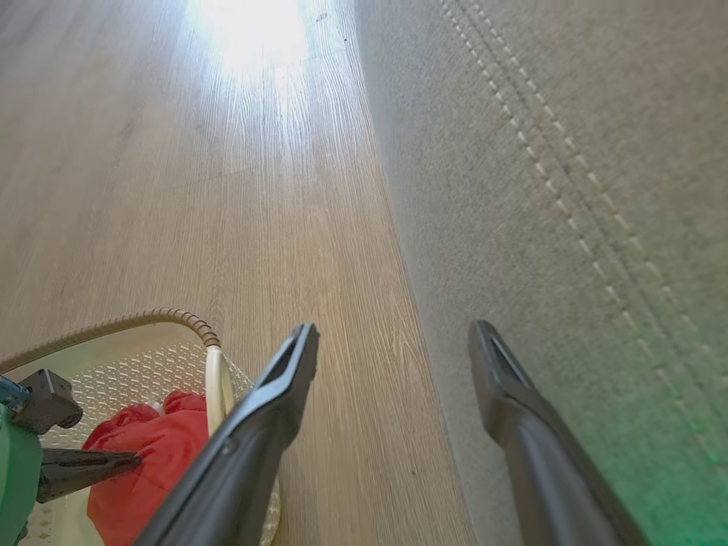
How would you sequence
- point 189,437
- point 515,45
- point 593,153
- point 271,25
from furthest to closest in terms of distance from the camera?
point 271,25, point 189,437, point 515,45, point 593,153

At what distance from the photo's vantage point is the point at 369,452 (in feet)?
1.27

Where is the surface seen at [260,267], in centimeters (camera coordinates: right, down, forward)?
(-14.4, -0.8, 53.8)

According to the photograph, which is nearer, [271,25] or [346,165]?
[346,165]

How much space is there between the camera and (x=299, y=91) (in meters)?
0.76

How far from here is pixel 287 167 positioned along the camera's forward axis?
0.64 meters

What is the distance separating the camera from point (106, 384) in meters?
0.37

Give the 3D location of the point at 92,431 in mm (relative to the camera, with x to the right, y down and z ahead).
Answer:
(-265, 155, 380)

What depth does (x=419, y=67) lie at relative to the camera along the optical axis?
20.6cm

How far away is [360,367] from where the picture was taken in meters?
0.44

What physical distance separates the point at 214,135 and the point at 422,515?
27.75 inches

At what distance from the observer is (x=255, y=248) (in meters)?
0.56

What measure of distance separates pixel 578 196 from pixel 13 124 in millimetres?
1265

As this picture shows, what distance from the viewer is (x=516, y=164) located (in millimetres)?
126

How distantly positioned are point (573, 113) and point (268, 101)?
760mm

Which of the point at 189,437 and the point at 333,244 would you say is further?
the point at 333,244

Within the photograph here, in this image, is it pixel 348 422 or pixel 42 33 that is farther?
pixel 42 33

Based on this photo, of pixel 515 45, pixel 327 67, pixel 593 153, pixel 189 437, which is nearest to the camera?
pixel 593 153

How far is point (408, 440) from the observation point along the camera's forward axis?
0.39m

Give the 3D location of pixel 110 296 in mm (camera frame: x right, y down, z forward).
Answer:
(-365, 34, 563)

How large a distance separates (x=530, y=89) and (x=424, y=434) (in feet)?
1.15

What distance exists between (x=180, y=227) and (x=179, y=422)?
0.36 metres

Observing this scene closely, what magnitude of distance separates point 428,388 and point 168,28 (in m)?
1.20
